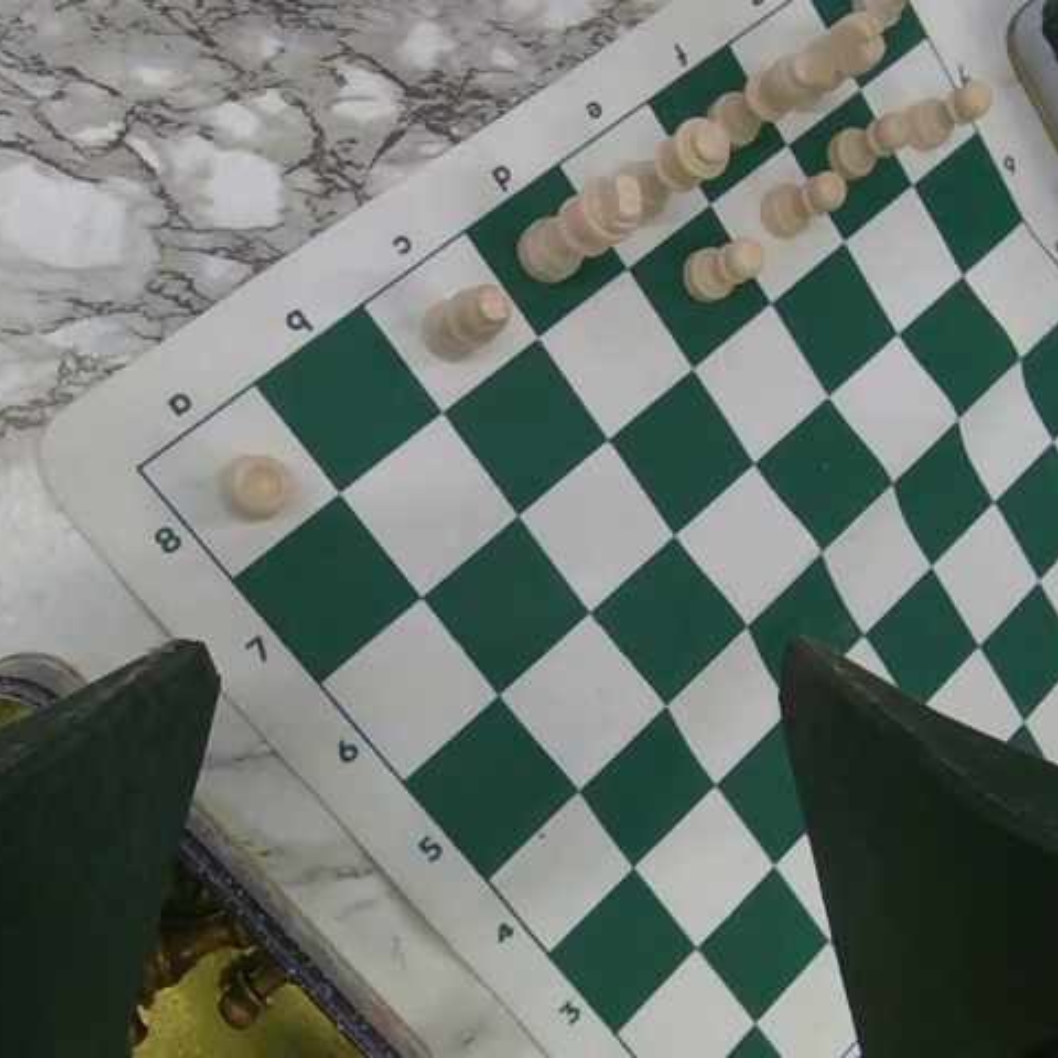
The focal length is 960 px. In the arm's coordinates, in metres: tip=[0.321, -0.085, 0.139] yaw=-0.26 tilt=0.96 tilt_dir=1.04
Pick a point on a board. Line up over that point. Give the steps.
Board: pixel (851, 457)
Going straight down, the gripper lands at: (352, 624)
Offset right in the image ≈ 0.167 m
Offset up in the image ≈ 0.052 m
Image right, in the arm's axes = (cos(yaw), sin(yaw)) = (cos(-0.26), sin(-0.26)) = (0.966, -0.257)
Image up, in the arm's axes = (-sin(yaw), cos(yaw)) = (0.257, 0.966)
Move = offset right × image right + offset up × image up = 0.167 × (0.966, -0.257) + 0.052 × (0.257, 0.966) = (0.175, 0.007) m
Target = tip + move = (0.321, -0.085) + (0.175, 0.007) = (0.496, -0.078) m
Length of the move = √(0.175² + 0.007²) = 0.175 m
Lined up to begin with (within 0.02 m)? 0.175 ≥ 0.02, so no
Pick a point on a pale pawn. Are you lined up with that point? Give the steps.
Pale pawn: pixel (721, 265)
Going straight down, the gripper lands at: (352, 624)
Offset right in the image ≈ 0.104 m
Offset up in the image ≈ 0.104 m
Image right, in the arm's axes = (cos(yaw), sin(yaw)) = (cos(-0.26), sin(-0.26)) = (0.966, -0.257)
Image up, in the arm's axes = (-sin(yaw), cos(yaw)) = (0.257, 0.966)
Move = offset right × image right + offset up × image up = 0.104 × (0.966, -0.257) + 0.104 × (0.257, 0.966) = (0.127, 0.074) m
Target = tip + move = (0.321, -0.085) + (0.127, 0.074) = (0.448, -0.011) m
Length of the move = √(0.127² + 0.074²) = 0.147 m
Lined up (within 0.02 m)? 0.147 ≥ 0.02, so no
